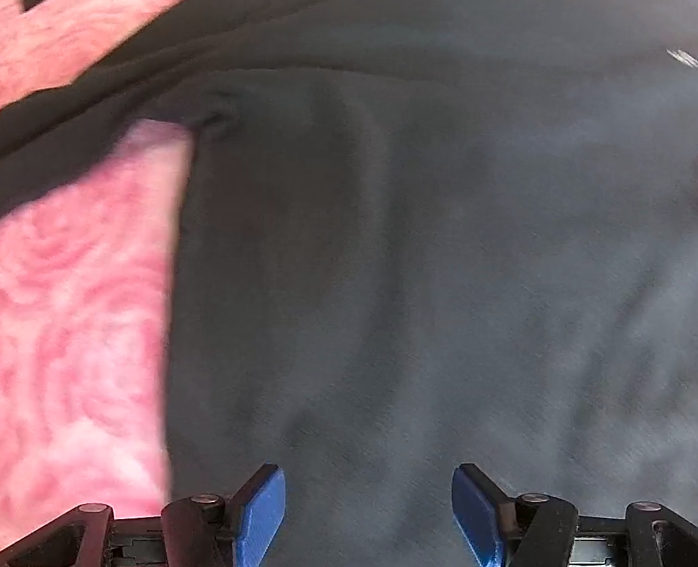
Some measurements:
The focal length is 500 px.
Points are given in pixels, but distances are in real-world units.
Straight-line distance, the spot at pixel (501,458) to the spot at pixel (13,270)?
about 29.7cm
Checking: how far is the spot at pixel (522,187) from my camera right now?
about 24.9cm
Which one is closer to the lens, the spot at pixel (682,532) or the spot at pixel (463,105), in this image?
the spot at pixel (682,532)
